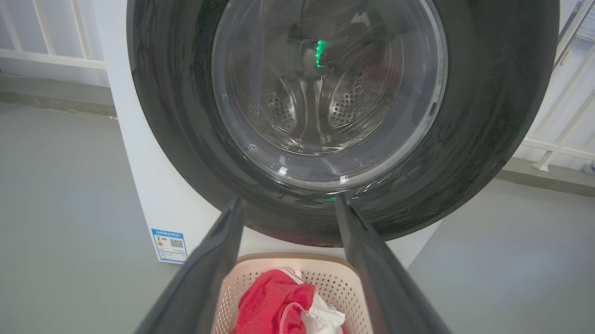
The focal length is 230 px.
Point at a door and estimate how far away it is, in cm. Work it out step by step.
Position in the image: (487, 115)
Edges: (148, 123), (531, 123)
Span in pixels = 531 - 148 = 383 px
Physical span: about 45.6 cm
Depth = focal length * physical span / span in pixels = 230 * 45.6 / 383 = 27.4 cm
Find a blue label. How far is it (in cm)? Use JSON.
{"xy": [169, 245], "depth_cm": 46.0}
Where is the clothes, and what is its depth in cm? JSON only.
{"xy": [270, 301], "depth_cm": 34.6}
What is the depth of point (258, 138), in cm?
36.5
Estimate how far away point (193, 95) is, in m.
0.289
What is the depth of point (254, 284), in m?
0.402
